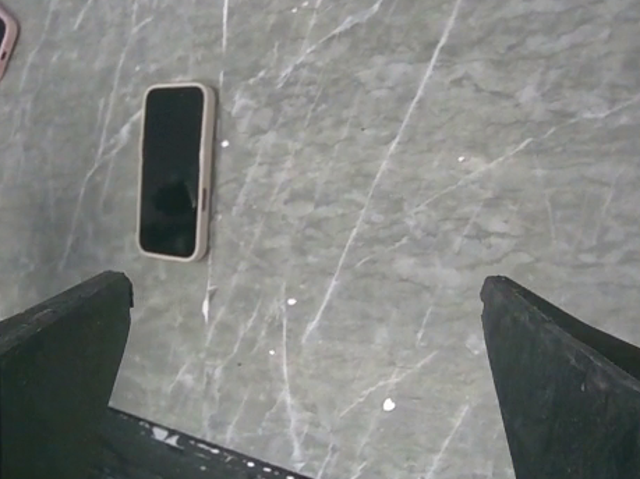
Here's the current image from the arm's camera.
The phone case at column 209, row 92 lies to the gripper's left.
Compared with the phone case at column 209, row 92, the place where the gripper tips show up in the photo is lower.
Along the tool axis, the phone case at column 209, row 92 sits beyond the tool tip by 317 mm.
